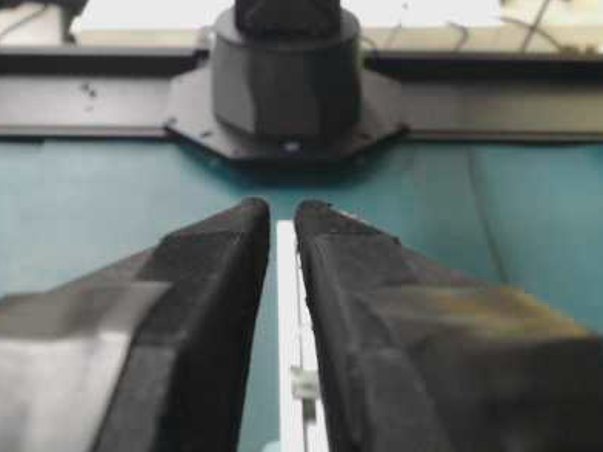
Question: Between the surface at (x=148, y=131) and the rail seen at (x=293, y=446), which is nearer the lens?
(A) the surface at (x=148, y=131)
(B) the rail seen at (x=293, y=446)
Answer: (B) the rail seen at (x=293, y=446)

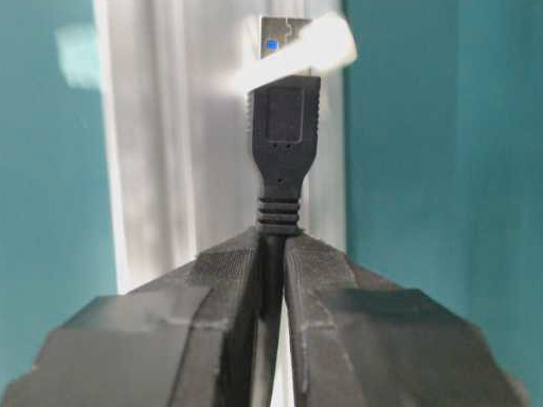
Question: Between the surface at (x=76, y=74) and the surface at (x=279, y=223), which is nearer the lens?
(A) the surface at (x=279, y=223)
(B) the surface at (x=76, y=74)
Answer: (A) the surface at (x=279, y=223)

